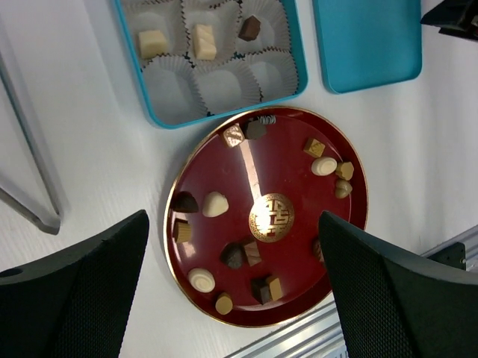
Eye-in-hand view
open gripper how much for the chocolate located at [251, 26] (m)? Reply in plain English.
The physical width of the chocolate located at [251, 26] comes out to 0.021 metres.

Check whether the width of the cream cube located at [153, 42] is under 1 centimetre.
no

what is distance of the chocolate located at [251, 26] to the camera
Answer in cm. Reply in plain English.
The chocolate located at [251, 26] appears at a camera distance of 34.0 centimetres.

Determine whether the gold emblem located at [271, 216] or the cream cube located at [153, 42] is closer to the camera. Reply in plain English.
When the gold emblem located at [271, 216] and the cream cube located at [153, 42] are compared by distance to the camera, the closer is the cream cube.

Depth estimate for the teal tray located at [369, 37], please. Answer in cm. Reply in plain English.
The range from the camera to the teal tray located at [369, 37] is 42.9 centimetres.

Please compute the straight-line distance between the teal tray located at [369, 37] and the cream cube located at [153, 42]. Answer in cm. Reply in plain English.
The cream cube located at [153, 42] lies at a distance from the teal tray located at [369, 37] of about 31.6 centimetres.

